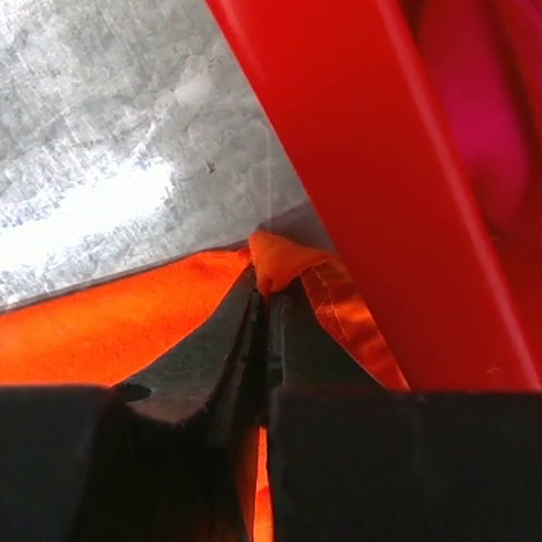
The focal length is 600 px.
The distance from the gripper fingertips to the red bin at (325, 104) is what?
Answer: 10.2 centimetres
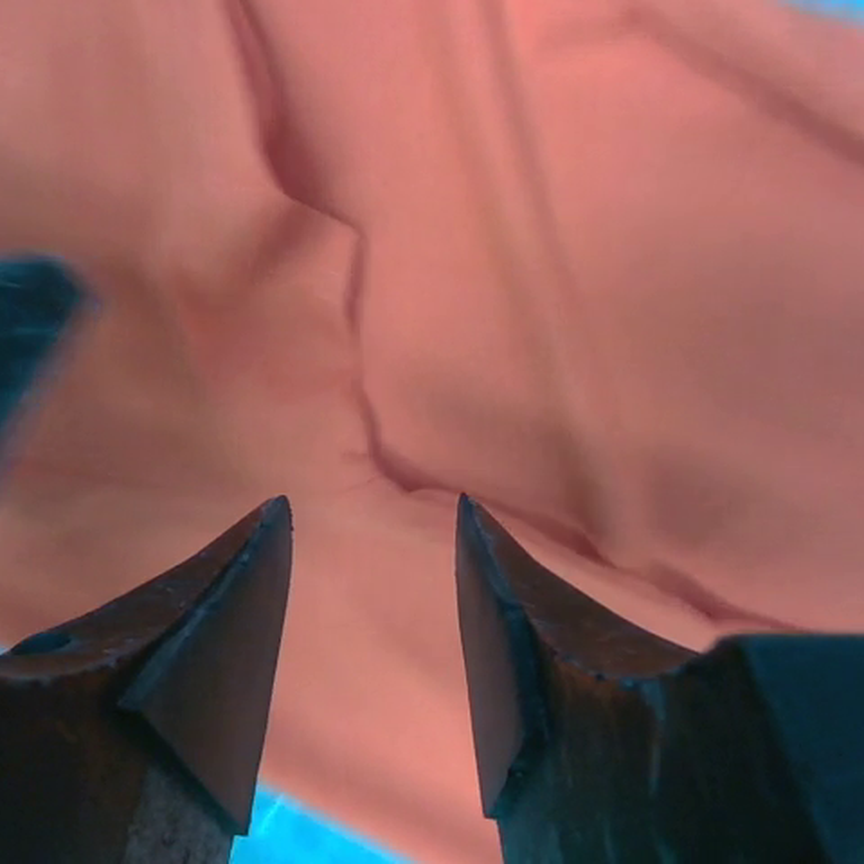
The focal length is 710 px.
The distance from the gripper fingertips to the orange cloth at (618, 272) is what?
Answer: 9.6 centimetres
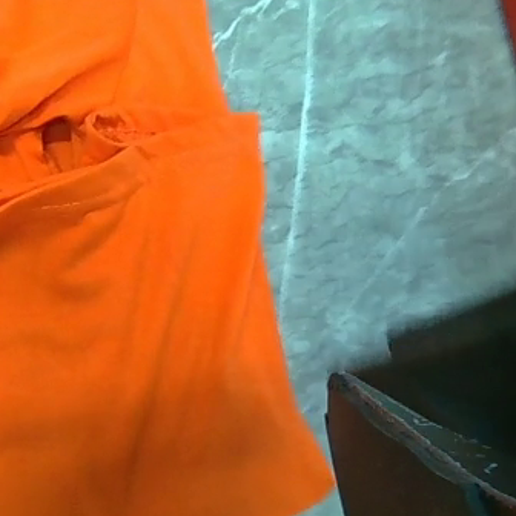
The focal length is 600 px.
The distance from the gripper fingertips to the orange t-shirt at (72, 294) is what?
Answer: 9.9 centimetres
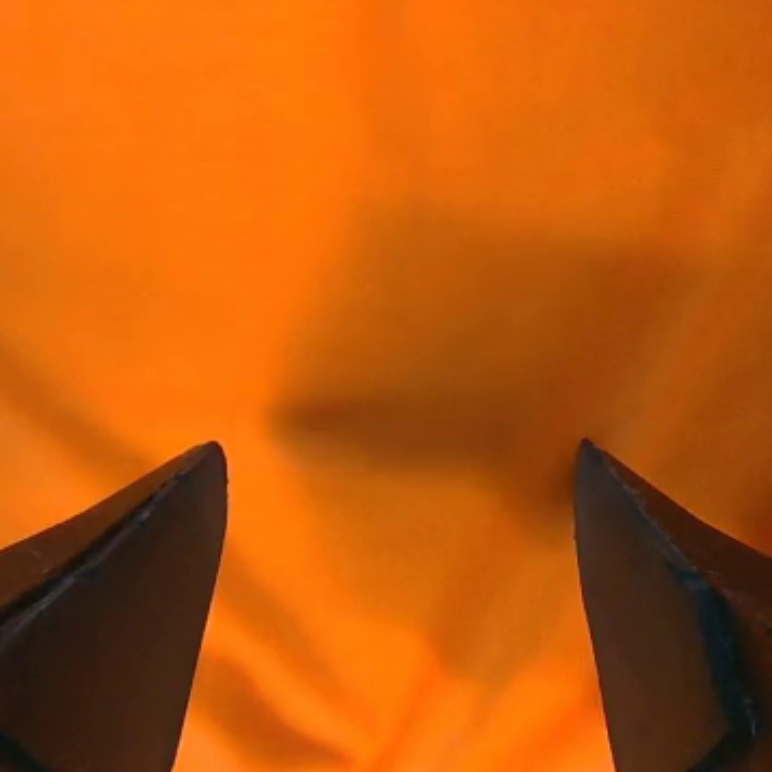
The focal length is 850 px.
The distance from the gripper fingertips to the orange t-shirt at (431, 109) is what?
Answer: 6.1 centimetres
